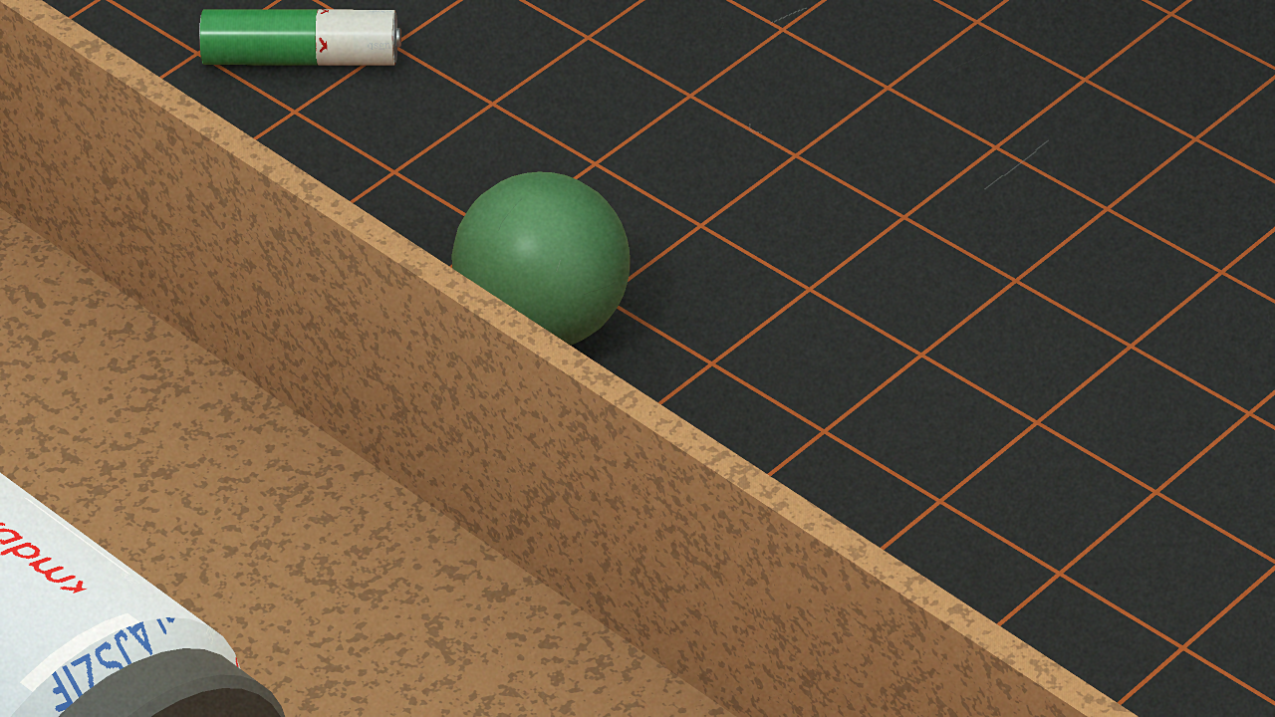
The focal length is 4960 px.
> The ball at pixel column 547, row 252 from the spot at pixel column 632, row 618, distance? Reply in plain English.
Roughly 10.1 cm in a straight line.
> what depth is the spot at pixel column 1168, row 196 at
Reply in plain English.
Roughly 123.9 cm.
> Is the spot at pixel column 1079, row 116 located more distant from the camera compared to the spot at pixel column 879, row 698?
yes
